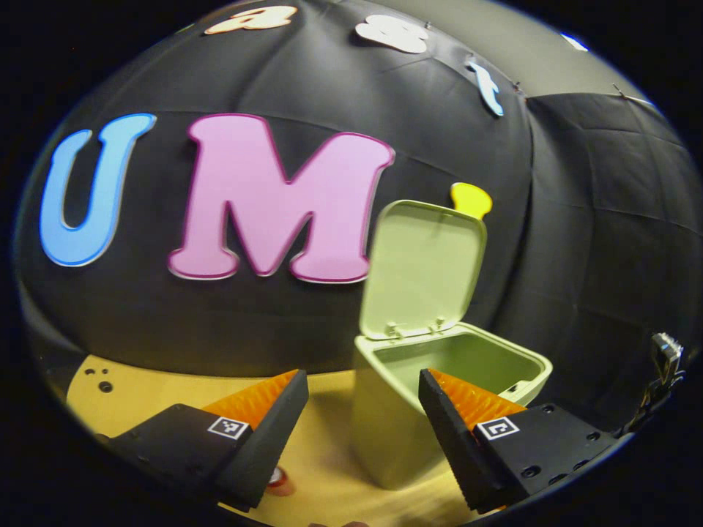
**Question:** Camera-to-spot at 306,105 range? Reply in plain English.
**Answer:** The depth at the spot at 306,105 is 31.4 centimetres.

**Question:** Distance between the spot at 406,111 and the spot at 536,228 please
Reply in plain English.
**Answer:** The actual distance between the spot at 406,111 and the spot at 536,228 is close to 60.5 centimetres.

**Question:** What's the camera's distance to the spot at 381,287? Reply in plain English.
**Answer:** The spot at 381,287 lies at roughly 27.0 centimetres from the camera.

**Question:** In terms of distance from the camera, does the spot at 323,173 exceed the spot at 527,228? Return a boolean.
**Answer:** false

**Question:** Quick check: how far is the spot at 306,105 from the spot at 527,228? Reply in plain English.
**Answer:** In the real scene, the spot at 306,105 and the spot at 527,228 are separated by 78.1 centimetres, point to point.

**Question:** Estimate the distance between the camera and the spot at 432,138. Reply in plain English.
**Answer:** The spot at 432,138 sits 42.0 centimetres from the camera.

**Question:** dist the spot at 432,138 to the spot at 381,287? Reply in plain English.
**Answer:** A string stretched from the spot at 432,138 to the spot at 381,287 would measure 39.7 centimetres.

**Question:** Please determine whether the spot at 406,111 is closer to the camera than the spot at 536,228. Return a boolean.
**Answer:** true

